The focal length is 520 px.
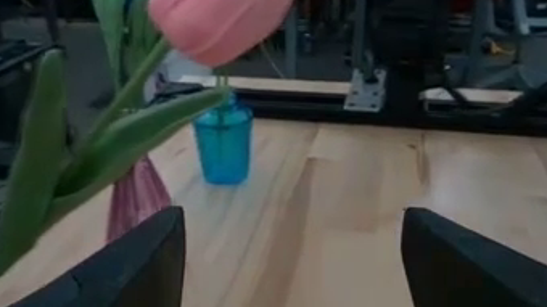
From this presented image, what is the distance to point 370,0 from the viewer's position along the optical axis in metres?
0.668

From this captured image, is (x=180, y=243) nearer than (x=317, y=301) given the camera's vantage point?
Yes

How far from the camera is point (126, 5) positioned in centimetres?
37.1

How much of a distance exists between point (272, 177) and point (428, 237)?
510 millimetres

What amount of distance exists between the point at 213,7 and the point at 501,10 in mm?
3031

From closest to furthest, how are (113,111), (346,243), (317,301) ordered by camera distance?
(113,111)
(317,301)
(346,243)

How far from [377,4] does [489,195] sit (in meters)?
0.280

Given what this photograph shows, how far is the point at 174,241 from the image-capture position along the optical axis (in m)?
0.091

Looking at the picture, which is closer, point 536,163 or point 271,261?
point 271,261

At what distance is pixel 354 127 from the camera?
72.2 centimetres

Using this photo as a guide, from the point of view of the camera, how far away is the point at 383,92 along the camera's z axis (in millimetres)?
742

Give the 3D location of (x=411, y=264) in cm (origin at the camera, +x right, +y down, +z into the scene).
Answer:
(2.7, 2.2, 10.6)

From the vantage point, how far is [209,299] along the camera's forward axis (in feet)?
1.382

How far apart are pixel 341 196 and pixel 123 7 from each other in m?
0.303

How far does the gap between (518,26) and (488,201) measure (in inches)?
100.10

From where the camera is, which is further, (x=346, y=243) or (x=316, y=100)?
(x=316, y=100)

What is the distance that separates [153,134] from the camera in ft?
0.611

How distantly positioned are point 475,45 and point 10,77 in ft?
7.459

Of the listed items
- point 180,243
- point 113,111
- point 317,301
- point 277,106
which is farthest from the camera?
point 277,106

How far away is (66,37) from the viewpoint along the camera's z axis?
4098 millimetres

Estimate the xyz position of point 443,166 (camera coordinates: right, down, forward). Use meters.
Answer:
(0.199, 0.015, 0.619)

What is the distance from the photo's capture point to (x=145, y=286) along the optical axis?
7.5 centimetres

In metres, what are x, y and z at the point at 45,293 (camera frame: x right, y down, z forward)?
(-0.030, 0.018, 0.067)
